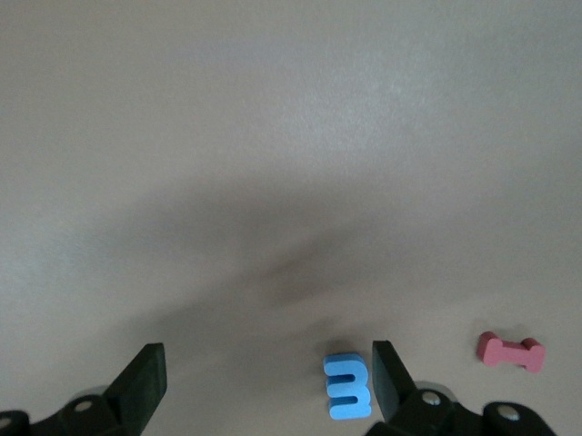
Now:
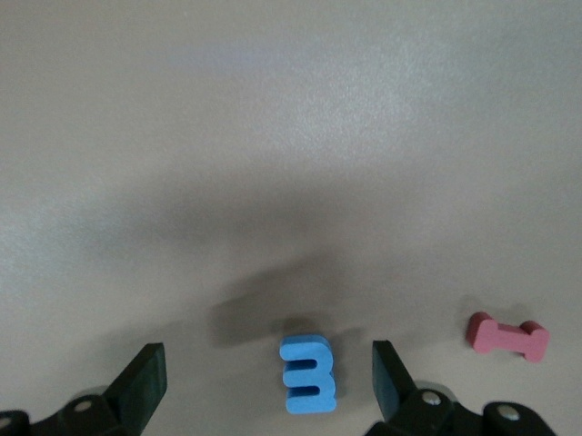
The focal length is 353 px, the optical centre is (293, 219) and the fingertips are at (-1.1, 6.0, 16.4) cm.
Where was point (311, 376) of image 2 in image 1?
[350, 388]
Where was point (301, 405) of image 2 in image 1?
[342, 412]
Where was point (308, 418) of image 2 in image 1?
[348, 422]
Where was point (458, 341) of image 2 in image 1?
[470, 356]
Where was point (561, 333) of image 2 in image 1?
[555, 349]
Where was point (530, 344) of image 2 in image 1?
[530, 358]
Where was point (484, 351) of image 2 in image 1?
[492, 364]
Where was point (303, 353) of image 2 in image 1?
[343, 369]
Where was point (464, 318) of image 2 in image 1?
[474, 336]
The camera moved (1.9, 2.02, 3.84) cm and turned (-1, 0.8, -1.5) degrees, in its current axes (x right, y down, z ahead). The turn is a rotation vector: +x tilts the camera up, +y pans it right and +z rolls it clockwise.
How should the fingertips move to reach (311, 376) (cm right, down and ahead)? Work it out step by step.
Same point in image 1: (350, 388)
Lens distortion: small
Without the rotation = (350, 388) rotated by (1, -0.8, 1.5) degrees = (340, 382)
Parallax in x = 340 - 311 = 29 px
Pixels from centre = 340 - 293 = 47 px
Depth = (focal length * move right - pixels from centre * move ahead) / parallax = (353 * 1.9 - 47 * 3.84) / 29 = (670.7 - 180.48) / 29 = 490.22 / 29 = 16.9 cm
Right of the camera = (x - centre x) * depth / focal length = (311 - 293) * 16.9 / 353 = 0.9 cm
Down from the camera = (y - centre y) * depth / focal length = (376 - 219) * 16.9 / 353 = 7.5 cm
Offset = (right, down, depth) - fingertips = (0.9, 7.5, 16.9) - (-1.1, 6.0, 16.4) = (2.0, 1.5, 0.5) cm
Between the fingers? maybe
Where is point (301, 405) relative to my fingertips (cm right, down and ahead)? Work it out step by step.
Same point in image 1: (342, 412)
Lens distortion: small
Without the rotation = (342, 412) rotated by (1, -0.8, 1.5) degrees = (332, 405)
Parallax in x = 332 - 301 = 31 px
Pixels from centre = 332 - 293 = 39 px
Depth = (focal length * move right - pixels from centre * move ahead) / parallax = (353 * 1.9 - 39 * 3.84) / 31 = (670.7 - 149.76) / 31 = 520.94 / 31 = 16.8 cm
Right of the camera = (x - centre x) * depth / focal length = (301 - 293) * 16.8 / 353 = 0.4 cm
Down from the camera = (y - centre y) * depth / focal length = (405 - 219) * 16.8 / 353 = 8.9 cm
Offset = (right, down, depth) - fingertips = (0.4, 8.9, 16.8) - (-1.1, 6.0, 16.4) = (1.5, 2.9, 0.4) cm
Between the fingers? no
